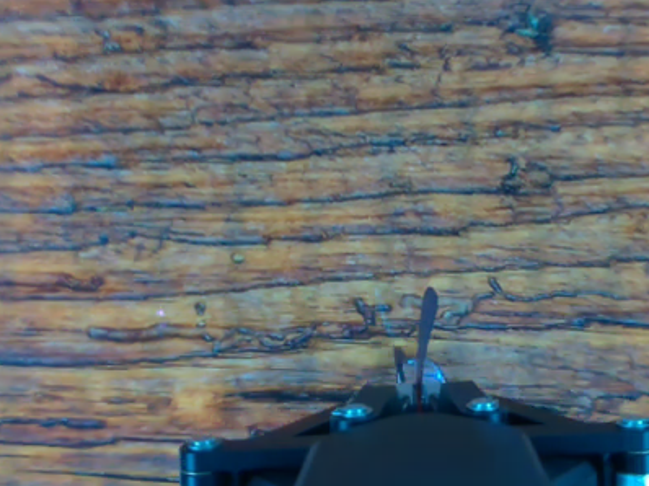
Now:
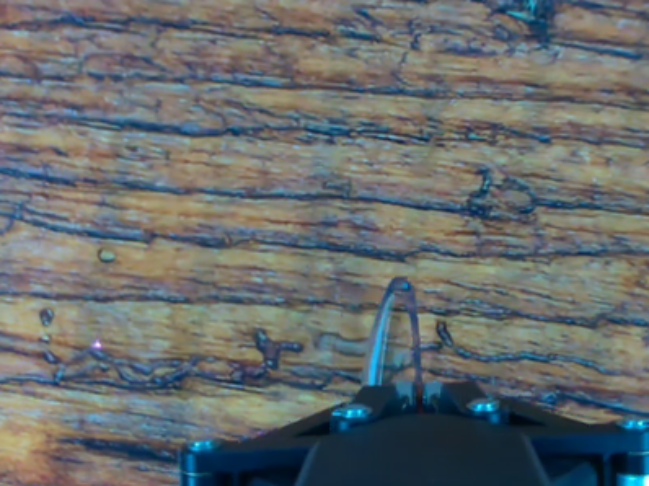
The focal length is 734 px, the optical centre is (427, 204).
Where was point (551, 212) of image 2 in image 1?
[566, 184]
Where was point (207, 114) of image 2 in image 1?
[296, 142]
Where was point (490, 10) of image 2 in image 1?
[502, 31]
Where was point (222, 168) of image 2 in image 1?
[313, 182]
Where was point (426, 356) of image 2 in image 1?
[483, 303]
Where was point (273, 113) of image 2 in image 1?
[345, 135]
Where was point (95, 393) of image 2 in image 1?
[245, 358]
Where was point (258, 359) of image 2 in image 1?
[360, 320]
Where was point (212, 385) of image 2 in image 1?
[330, 342]
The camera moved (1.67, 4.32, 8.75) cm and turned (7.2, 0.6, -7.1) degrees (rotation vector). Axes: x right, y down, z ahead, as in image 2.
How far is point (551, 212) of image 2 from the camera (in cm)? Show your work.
Same point in image 1: (566, 184)
Lens distortion: small
Without the rotation = (566, 184) rotated by (-7.2, -0.6, 7.1) degrees = (555, 293)
Parallax in y = 293 − 212 = 81 px
Pixels from centre = 293 − 204 = 89 px
Depth = (focal length × move down − pixels from centre × move ahead) / parallax = (734 × 4.32 − 89 × 8.75) / 81 = (3170.88 − 778.75) / 81 = 2392.13 / 81 = 29.5 cm
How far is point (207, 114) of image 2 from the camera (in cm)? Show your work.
Same point in image 1: (296, 142)
Lens distortion: small
Without the rotation = (296, 142) rotated by (-7.2, -0.6, 7.1) degrees = (292, 218)
Parallax in y = 218 − 114 = 104 px
Pixels from centre = 218 − 204 = 14 px
Depth = (focal length × move down − pixels from centre × move ahead) / parallax = (734 × 4.32 − 14 × 8.75) / 104 = (3170.88 − 122.5) / 104 = 3048.38 / 104 = 29.3 cm
